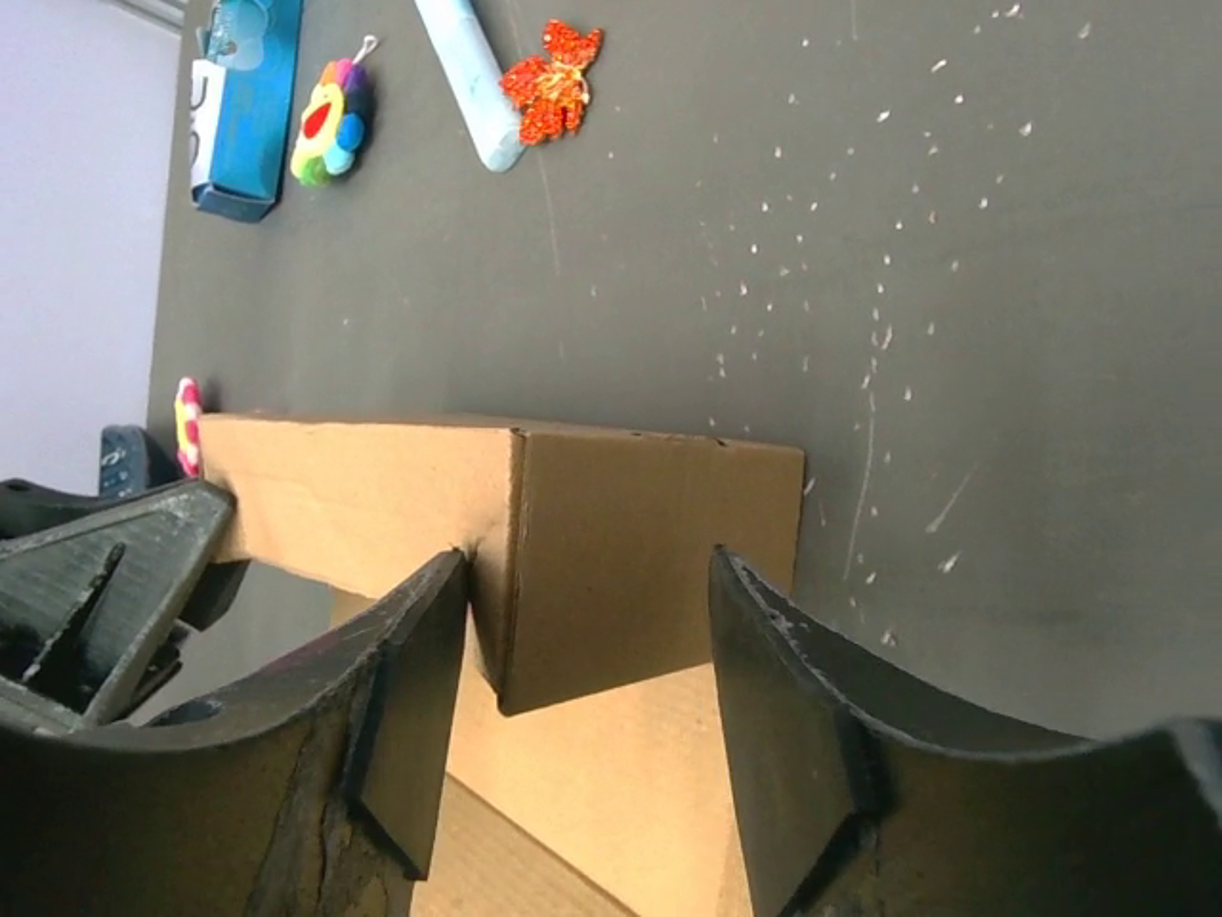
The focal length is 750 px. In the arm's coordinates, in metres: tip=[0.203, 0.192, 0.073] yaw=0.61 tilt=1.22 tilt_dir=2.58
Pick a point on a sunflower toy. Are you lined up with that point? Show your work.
Sunflower toy: at (337, 113)
Going straight down, the gripper lands at: (592, 566)
Gap right in the picture: about -0.250 m
Gap up in the picture: about 0.247 m
Picture right, in the arm's axes = (cos(yaw), sin(yaw)) = (cos(0.61), sin(0.61)) = (0.820, 0.573)
Picture up, in the arm's axes = (-sin(yaw), cos(yaw)) = (-0.573, 0.820)
Move = gap right * picture right + gap up * picture up = -0.250 * (0.820, 0.573) + 0.247 * (-0.573, 0.820) = (-0.347, 0.059) m
New position = tip + move = (0.203, 0.192) + (-0.347, 0.059) = (-0.144, 0.251) m
Length of the move = sqrt((-0.347)^2 + 0.059^2) = 0.352 m
Lined up (within 0.02 m)? 0.352 >= 0.02, so no
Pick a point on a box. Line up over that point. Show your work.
Box: at (587, 526)
Going straight down, the gripper lands at: (592, 566)
Gap right in the picture: about 0.004 m
Gap up in the picture: about 0.007 m
Picture right, in the arm's axes = (cos(yaw), sin(yaw)) = (cos(0.61), sin(0.61)) = (0.820, 0.573)
Picture up, in the arm's axes = (-sin(yaw), cos(yaw)) = (-0.573, 0.820)
Move = gap right * picture right + gap up * picture up = 0.004 * (0.820, 0.573) + 0.007 * (-0.573, 0.820) = (-0.001, 0.008) m
New position = tip + move = (0.203, 0.192) + (-0.001, 0.008) = (0.202, 0.200) m
Length of the move = sqrt((-0.001)^2 + 0.008^2) = 0.008 m
Lined up before moving (within 0.02 m)? 0.008 < 0.02, so yes
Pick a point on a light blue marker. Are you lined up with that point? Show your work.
Light blue marker: at (472, 71)
Going straight down, the gripper lands at: (592, 566)
Gap right in the picture: about -0.124 m
Gap up in the picture: about 0.204 m
Picture right, in the arm's axes = (cos(yaw), sin(yaw)) = (cos(0.61), sin(0.61)) = (0.820, 0.573)
Picture up, in the arm's axes = (-sin(yaw), cos(yaw)) = (-0.573, 0.820)
Move = gap right * picture right + gap up * picture up = -0.124 * (0.820, 0.573) + 0.204 * (-0.573, 0.820) = (-0.219, 0.096) m
New position = tip + move = (0.203, 0.192) + (-0.219, 0.096) = (-0.016, 0.288) m
Length of the move = sqrt((-0.219)^2 + 0.096^2) = 0.239 m
Lined up (within 0.02 m)? 0.239 >= 0.02, so no
